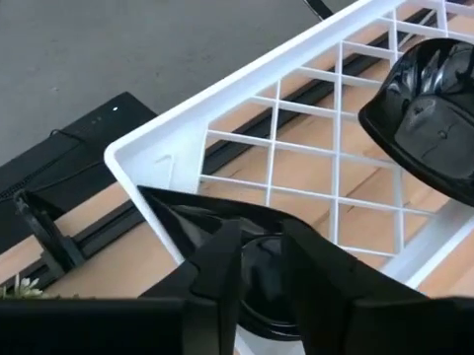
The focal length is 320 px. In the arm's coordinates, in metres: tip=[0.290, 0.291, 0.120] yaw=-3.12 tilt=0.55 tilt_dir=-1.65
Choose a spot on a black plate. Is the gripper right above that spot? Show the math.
Black plate: pixel (261, 286)
Going straight down, the gripper lands at: (256, 238)
Error right in the picture: about 0.002 m
Error up in the picture: about -0.018 m
Picture right, in the arm's axes = (cos(yaw), sin(yaw)) = (cos(-3.12), sin(-3.12)) = (-1.000, -0.022)
Picture up, in the arm's axes = (-sin(yaw), cos(yaw)) = (0.022, -1.000)
Move = error right * picture right + error up * picture up = 0.002 * (-1.000, -0.022) + (-0.018) * (0.022, -1.000) = (-0.002, 0.018) m
Goal = tip + move = (0.290, 0.291) + (-0.002, 0.018) = (0.288, 0.309) m
Distance to move = sqrt((-0.002)^2 + 0.018^2) = 0.018 m
Lined up (within 0.02 m)? 0.018 < 0.02, so yes
